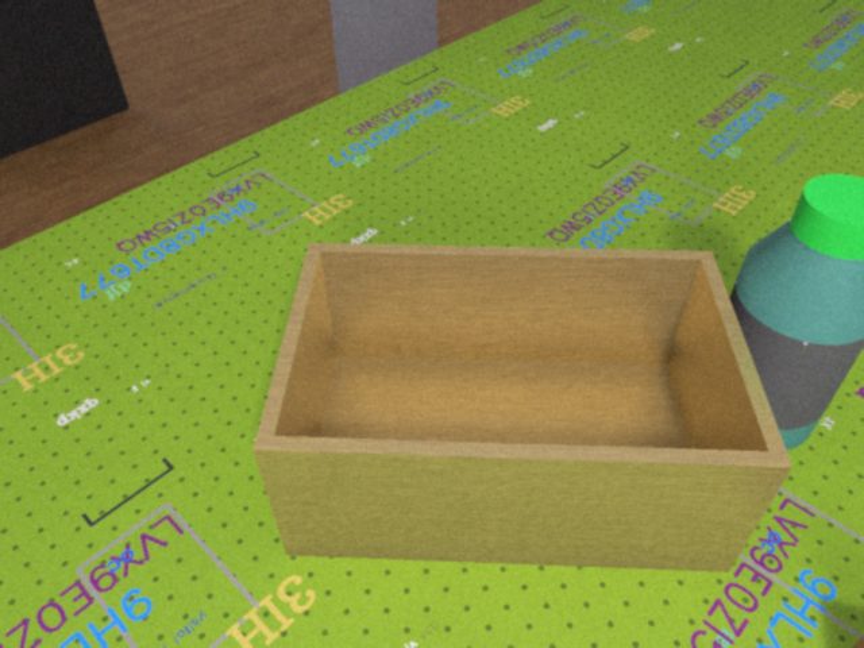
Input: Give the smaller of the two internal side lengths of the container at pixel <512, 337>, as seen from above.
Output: 3.5 inches
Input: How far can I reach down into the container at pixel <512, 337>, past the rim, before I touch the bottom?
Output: 2.4 inches
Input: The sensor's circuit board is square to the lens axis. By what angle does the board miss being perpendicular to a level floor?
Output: 45 degrees
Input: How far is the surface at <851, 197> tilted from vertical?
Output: 90 degrees
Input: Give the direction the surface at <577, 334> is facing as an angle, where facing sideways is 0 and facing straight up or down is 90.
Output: 0 degrees
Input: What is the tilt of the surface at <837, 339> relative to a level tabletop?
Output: 90 degrees
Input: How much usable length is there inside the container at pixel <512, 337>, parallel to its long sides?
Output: 5.8 inches
